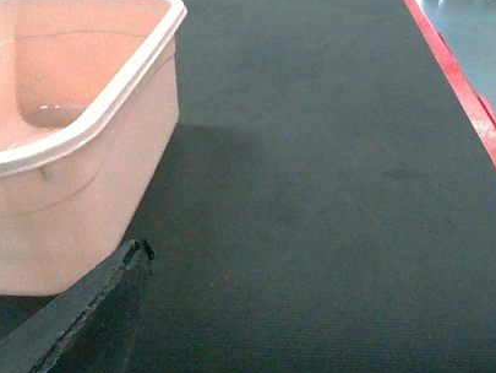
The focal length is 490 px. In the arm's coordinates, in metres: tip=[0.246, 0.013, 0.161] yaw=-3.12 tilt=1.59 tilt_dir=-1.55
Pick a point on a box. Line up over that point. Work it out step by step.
Box: at (34, 157)
Where the gripper would land: below the picture
Offset right in the picture ≈ -0.154 m
Offset up in the picture ≈ 0.148 m
Picture right, in the arm's axes = (cos(yaw), sin(yaw)) = (cos(-3.12), sin(-3.12)) = (-1.000, -0.022)
Picture up, in the arm's axes = (-sin(yaw), cos(yaw)) = (0.022, -1.000)
Move = offset right · picture right + offset up · picture up = -0.154 · (-1.000, -0.022) + 0.148 · (0.022, -1.000) = (0.157, -0.145) m
Goal = tip + move = (0.246, 0.013) + (0.157, -0.145) = (0.403, -0.132) m
Distance to move = √(0.157² + (-0.145)²) = 0.214 m
Lined up already (within 0.02 m)? 0.214 ≥ 0.02, so no
